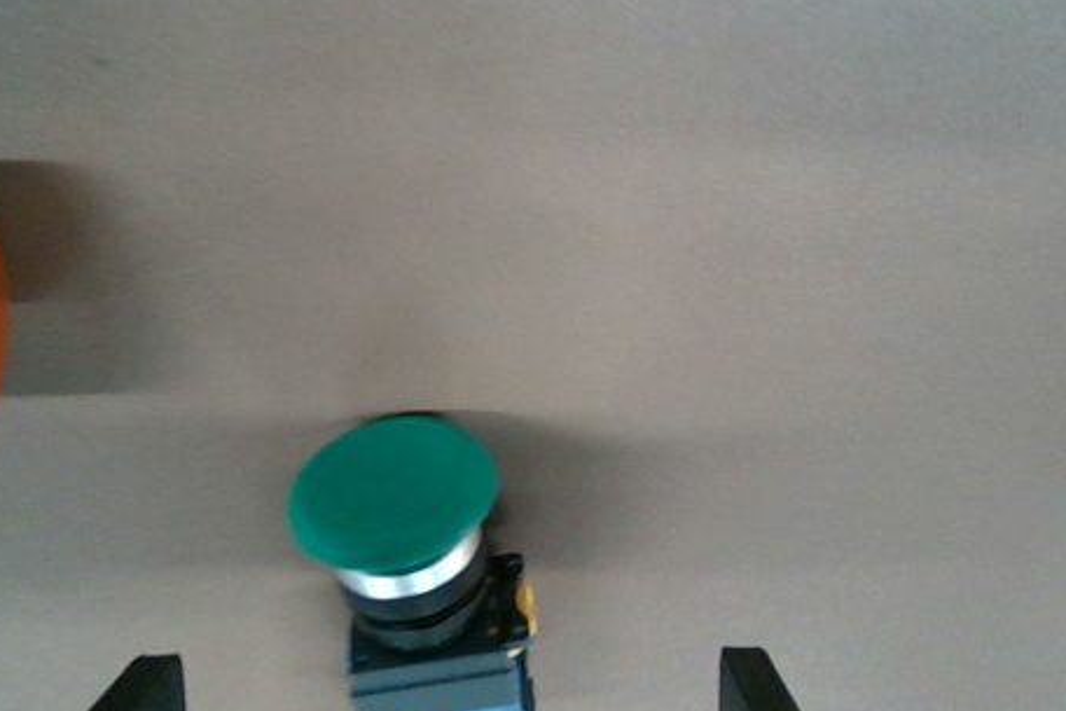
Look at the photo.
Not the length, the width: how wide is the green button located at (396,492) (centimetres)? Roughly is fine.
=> About 4 centimetres
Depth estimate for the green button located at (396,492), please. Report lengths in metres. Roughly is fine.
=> About 0.16 metres
